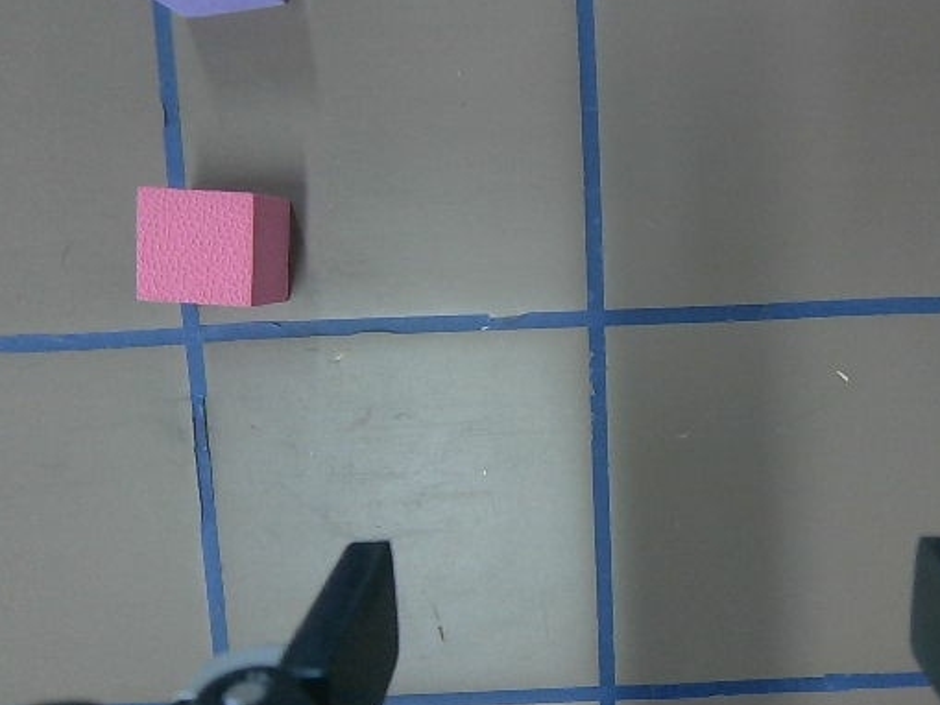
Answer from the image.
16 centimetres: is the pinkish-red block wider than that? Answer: Nope.
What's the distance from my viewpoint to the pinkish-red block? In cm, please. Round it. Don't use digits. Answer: Forty-five centimetres.
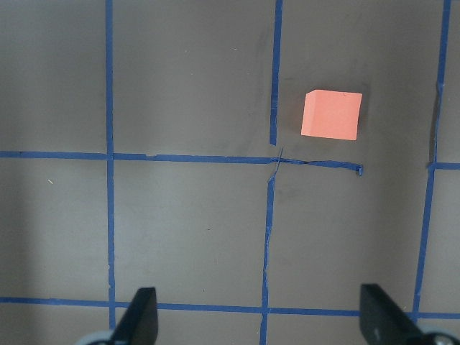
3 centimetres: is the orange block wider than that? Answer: Yep.
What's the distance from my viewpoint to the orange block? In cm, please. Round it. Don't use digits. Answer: Forty-two centimetres.
